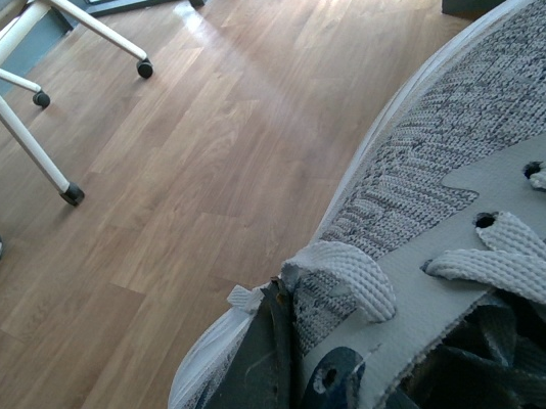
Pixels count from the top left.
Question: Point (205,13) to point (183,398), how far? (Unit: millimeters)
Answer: About 1533 mm, straight-line.

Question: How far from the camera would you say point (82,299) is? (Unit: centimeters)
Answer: It's 82.9 cm away.

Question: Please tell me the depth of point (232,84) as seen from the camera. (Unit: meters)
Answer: About 1.078 m from the camera.

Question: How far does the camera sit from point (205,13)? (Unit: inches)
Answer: 56.7 in, roughly.

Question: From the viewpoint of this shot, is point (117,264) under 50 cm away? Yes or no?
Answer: no

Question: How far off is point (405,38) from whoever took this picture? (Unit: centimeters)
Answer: The camera is 90.4 cm from point (405,38).

